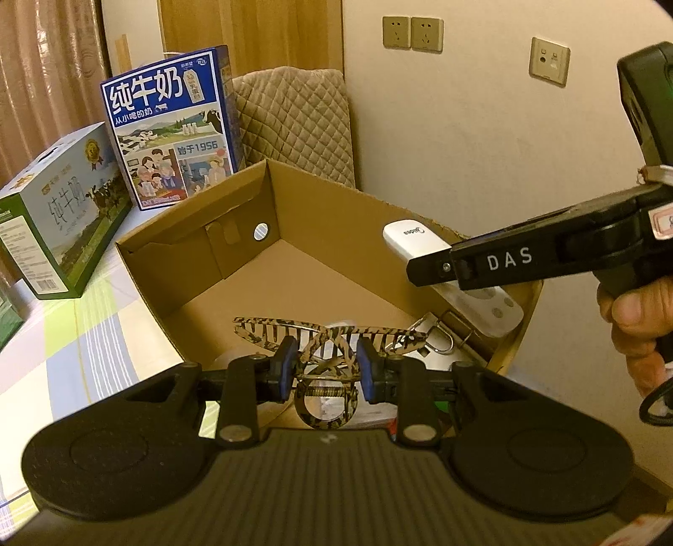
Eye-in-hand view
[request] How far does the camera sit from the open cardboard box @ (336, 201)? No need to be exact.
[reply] 328 mm
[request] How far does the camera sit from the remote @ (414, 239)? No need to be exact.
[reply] 214 mm
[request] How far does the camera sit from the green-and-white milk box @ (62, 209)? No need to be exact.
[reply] 344 mm
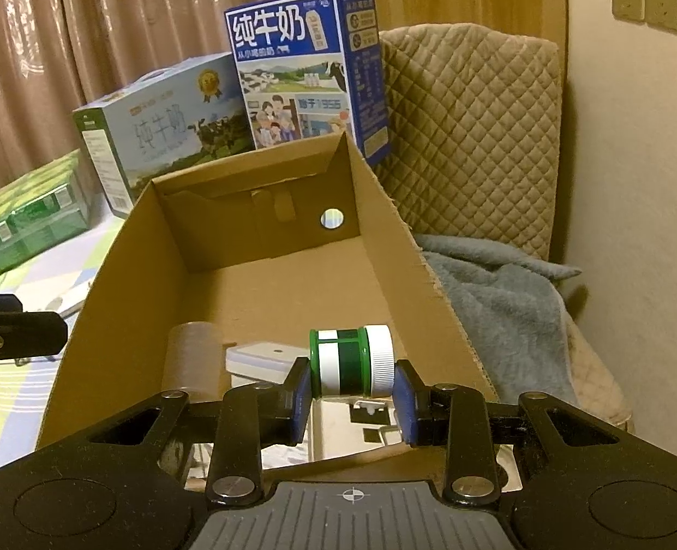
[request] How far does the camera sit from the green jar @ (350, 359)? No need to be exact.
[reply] 144 mm
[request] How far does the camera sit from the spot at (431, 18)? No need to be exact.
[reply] 602 mm
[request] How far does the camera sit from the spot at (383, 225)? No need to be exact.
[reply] 304 mm
